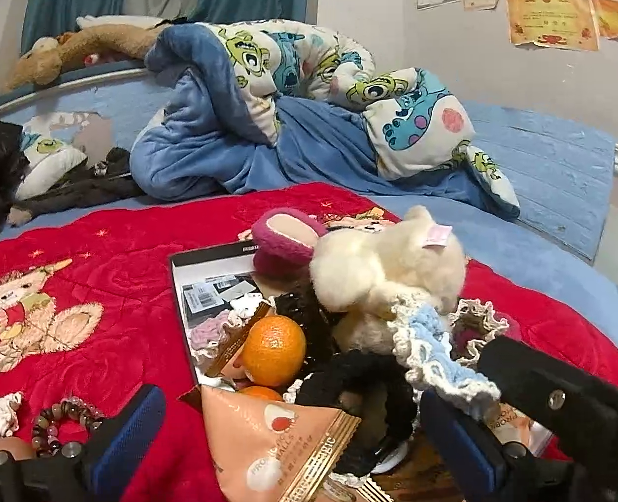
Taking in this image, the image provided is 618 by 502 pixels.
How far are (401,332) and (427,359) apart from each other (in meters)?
0.013

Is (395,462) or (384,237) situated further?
(384,237)

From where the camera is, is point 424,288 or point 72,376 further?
point 72,376

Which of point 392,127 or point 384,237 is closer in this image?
point 384,237

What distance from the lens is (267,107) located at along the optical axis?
780mm

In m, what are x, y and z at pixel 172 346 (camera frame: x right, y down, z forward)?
(-0.110, 0.074, 0.217)

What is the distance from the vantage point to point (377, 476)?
0.328ft

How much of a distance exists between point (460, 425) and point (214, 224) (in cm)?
48.8

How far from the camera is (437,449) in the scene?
0.254ft

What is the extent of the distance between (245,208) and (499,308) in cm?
47.6

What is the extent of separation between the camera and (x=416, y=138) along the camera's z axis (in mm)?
805

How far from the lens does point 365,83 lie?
2.973ft

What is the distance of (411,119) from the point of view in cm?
80.5

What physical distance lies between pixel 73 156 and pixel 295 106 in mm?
844

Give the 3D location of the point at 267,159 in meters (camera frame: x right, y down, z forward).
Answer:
(-0.108, -0.250, 0.790)

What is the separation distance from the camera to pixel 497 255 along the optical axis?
1.525 ft

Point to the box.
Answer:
(181, 298)

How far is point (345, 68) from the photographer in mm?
971
